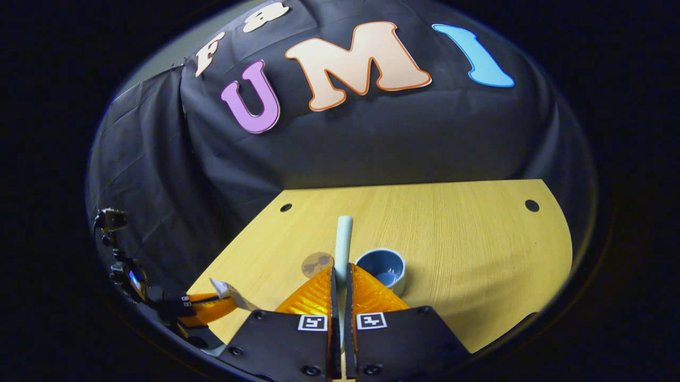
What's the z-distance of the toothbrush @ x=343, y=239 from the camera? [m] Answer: I'd say 0.141m.
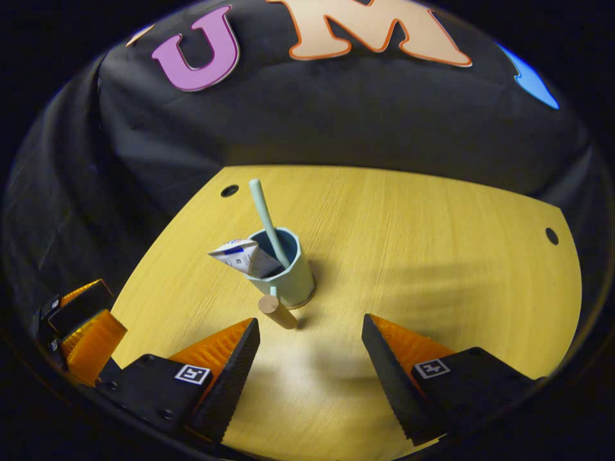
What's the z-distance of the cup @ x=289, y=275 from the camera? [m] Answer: I'd say 0.219m.
